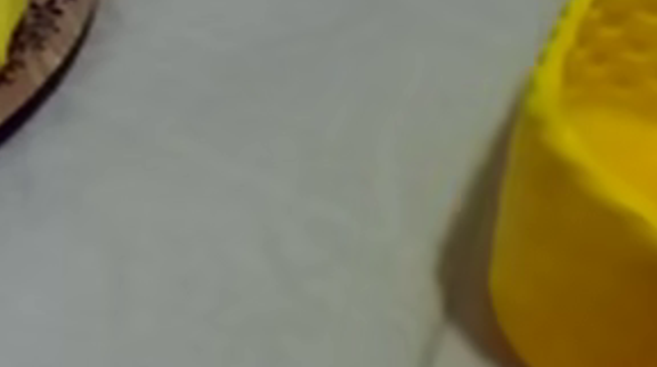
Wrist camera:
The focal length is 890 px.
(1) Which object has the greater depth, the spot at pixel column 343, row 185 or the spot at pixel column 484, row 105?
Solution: The spot at pixel column 484, row 105
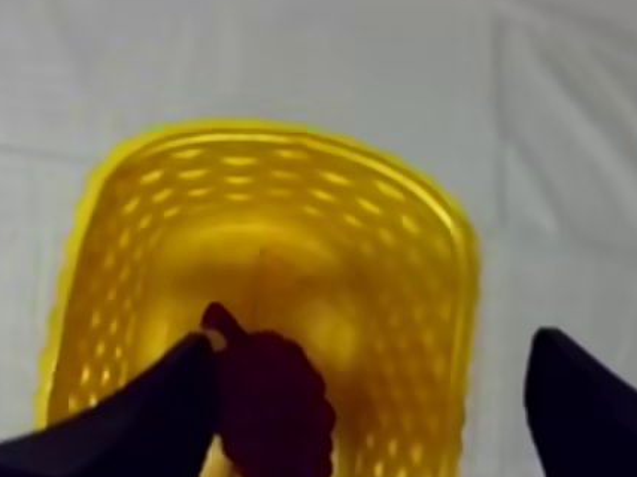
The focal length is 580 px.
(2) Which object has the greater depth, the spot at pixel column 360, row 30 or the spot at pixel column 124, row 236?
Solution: The spot at pixel column 360, row 30
